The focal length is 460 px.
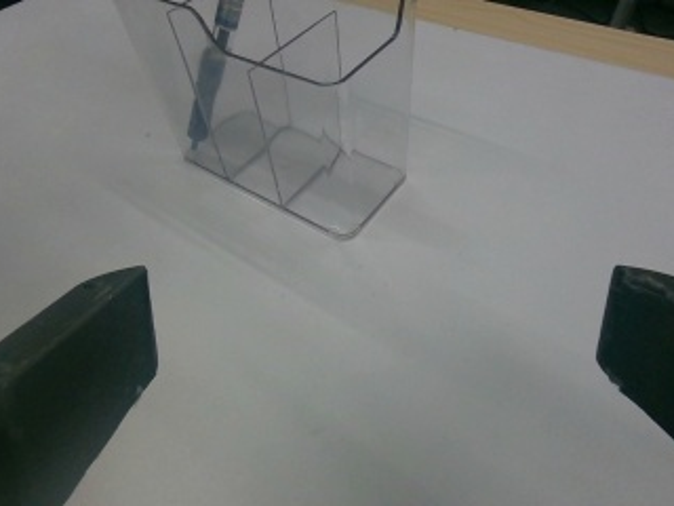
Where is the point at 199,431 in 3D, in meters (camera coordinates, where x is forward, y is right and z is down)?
(0.176, -0.053, 0.069)

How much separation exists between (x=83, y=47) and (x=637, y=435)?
46.1 centimetres

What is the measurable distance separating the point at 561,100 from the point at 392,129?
0.140m

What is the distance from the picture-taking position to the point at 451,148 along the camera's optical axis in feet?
0.866

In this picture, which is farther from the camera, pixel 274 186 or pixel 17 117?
pixel 17 117

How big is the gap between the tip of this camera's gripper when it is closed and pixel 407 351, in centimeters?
8.7

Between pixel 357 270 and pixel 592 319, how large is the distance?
0.102 metres

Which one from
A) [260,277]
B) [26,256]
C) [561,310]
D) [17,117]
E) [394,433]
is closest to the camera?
[394,433]

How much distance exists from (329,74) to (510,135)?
0.392ft

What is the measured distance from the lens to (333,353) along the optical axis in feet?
0.630

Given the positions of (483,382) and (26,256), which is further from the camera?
(26,256)

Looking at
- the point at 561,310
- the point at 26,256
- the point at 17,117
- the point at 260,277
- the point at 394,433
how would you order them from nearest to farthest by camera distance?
the point at 394,433 → the point at 561,310 → the point at 260,277 → the point at 26,256 → the point at 17,117

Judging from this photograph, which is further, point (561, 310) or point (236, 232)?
point (236, 232)

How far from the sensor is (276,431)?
17.4cm

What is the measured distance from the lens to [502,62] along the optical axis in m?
0.314

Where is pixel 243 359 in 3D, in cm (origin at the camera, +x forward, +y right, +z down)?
(19.3, -4.0, 4.5)

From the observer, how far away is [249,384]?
0.186 m

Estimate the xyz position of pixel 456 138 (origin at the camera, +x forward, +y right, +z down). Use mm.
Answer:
(270, 70, -67)

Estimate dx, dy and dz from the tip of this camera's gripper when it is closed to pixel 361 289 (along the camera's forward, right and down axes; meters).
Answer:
(0.097, 0.003, 0.011)

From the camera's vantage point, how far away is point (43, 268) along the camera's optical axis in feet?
0.767

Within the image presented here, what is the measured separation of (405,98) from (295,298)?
103 mm

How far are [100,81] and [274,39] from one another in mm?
197

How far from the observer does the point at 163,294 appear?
217 mm

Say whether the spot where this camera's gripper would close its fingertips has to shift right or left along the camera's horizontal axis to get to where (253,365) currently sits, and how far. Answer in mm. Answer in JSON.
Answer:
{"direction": "left", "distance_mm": 42}

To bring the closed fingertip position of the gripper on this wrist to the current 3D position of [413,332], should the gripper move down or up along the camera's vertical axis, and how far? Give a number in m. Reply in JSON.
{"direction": "down", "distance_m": 0.027}

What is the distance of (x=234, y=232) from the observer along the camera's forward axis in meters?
0.237

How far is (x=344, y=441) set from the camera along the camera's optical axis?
6.67 inches
